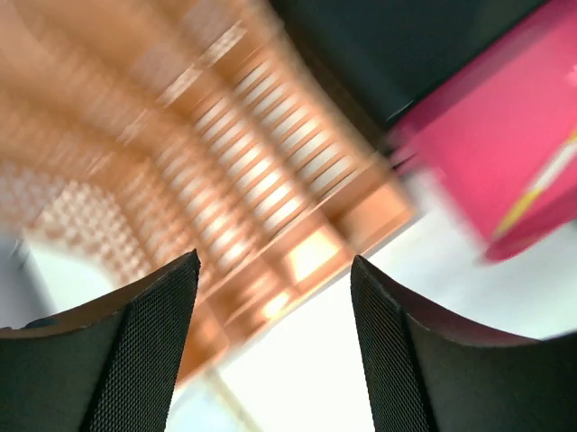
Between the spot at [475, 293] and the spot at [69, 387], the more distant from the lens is the spot at [475, 293].
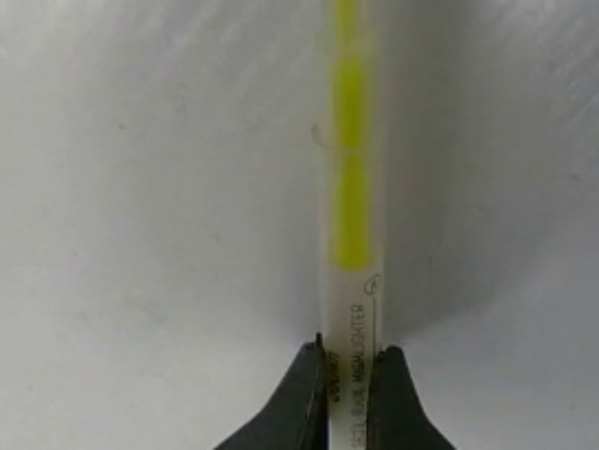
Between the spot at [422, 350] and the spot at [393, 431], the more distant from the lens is the spot at [422, 350].
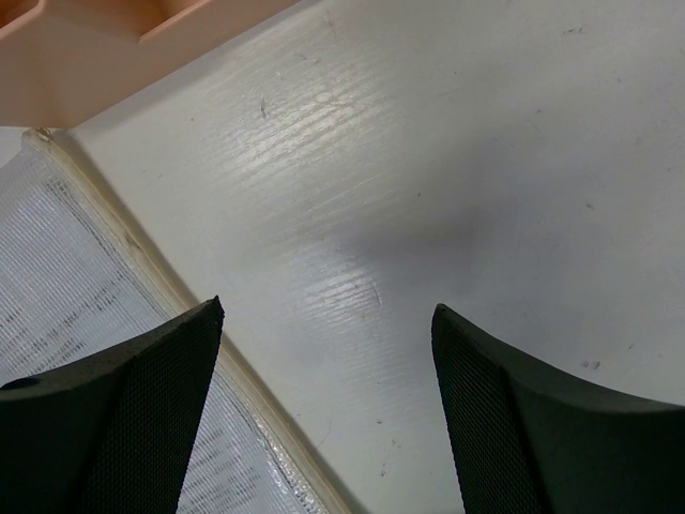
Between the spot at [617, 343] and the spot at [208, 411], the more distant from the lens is the spot at [208, 411].
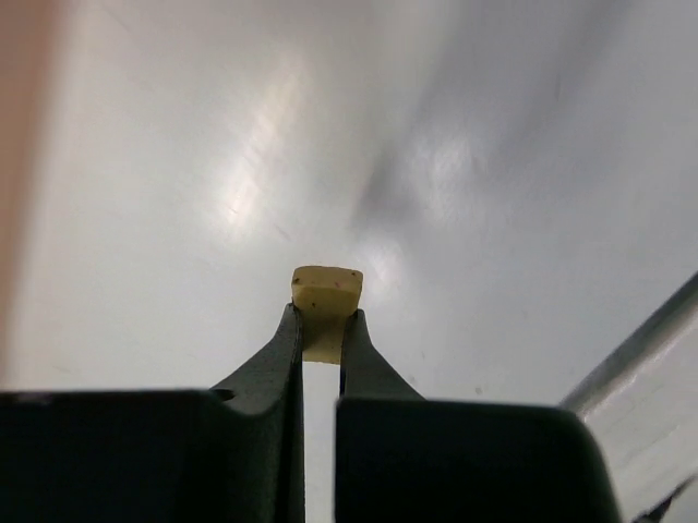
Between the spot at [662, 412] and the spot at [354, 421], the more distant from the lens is the spot at [662, 412].
